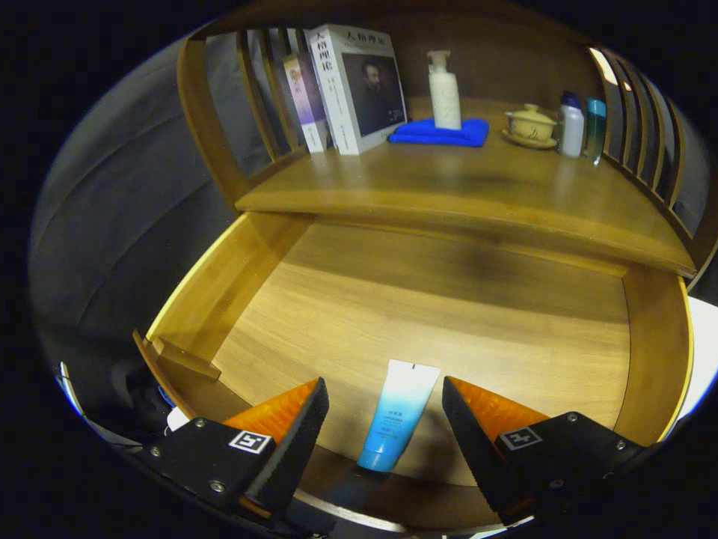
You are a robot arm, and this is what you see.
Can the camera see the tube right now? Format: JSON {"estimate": true}
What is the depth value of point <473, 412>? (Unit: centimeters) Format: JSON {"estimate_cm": 8.8}
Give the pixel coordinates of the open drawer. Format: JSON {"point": [419, 314]}
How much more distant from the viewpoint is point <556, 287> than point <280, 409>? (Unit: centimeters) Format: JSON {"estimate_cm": 11.0}
